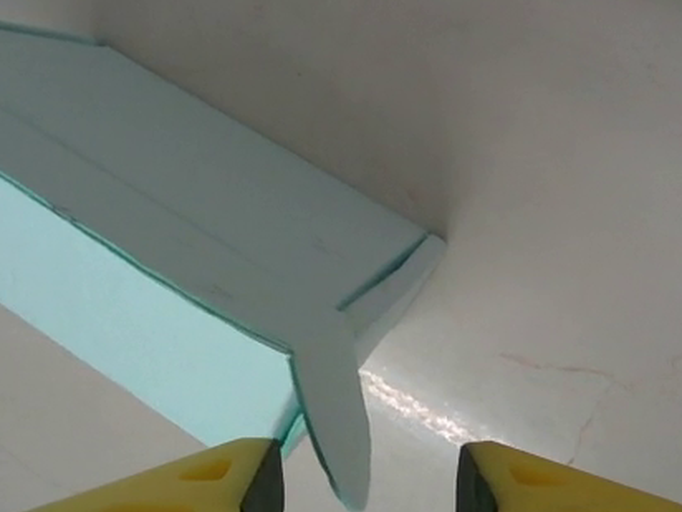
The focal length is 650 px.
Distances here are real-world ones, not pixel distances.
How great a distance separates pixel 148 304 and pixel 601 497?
9.0 centimetres

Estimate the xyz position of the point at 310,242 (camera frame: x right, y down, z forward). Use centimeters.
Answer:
(-0.8, -0.4, 17.2)

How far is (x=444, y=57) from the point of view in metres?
0.208

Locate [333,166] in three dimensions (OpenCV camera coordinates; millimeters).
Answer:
(-2, -31, 228)

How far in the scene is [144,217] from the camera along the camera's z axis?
143 mm

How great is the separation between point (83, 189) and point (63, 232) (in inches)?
0.56

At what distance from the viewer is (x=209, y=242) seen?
14.7 cm

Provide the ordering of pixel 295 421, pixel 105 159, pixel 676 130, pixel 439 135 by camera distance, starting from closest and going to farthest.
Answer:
pixel 295 421, pixel 105 159, pixel 676 130, pixel 439 135

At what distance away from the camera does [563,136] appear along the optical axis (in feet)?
0.659

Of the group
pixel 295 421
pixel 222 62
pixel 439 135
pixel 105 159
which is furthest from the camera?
pixel 222 62

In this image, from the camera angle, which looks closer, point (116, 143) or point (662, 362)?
point (116, 143)

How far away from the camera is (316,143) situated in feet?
0.749

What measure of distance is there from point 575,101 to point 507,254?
0.053 metres

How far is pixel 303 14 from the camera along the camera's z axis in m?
0.220

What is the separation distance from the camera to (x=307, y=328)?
13.2 centimetres

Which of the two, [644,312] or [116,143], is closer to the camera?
[116,143]

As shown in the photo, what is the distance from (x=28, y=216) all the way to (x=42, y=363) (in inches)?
7.12

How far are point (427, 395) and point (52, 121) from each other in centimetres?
15.1

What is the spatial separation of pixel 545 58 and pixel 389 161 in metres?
0.060

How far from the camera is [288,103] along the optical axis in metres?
0.229

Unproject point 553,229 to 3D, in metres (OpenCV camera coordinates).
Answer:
(0.069, -0.009, 0.208)

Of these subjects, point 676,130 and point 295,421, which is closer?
point 295,421

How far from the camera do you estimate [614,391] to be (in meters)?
0.212
